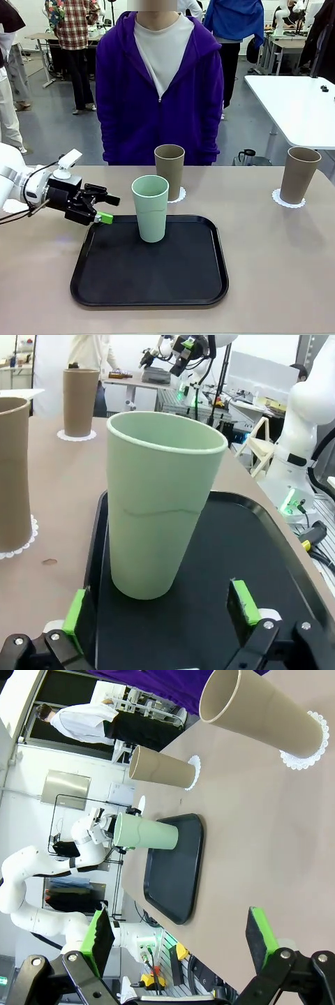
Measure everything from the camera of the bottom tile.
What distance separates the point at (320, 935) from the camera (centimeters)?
about 24.9cm
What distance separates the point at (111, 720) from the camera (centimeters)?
about 226.7cm
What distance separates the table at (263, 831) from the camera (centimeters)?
about 38.0cm
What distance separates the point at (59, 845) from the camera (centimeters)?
about 390.5cm
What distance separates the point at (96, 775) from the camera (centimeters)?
about 442.5cm
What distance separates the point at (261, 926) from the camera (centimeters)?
about 10.8cm
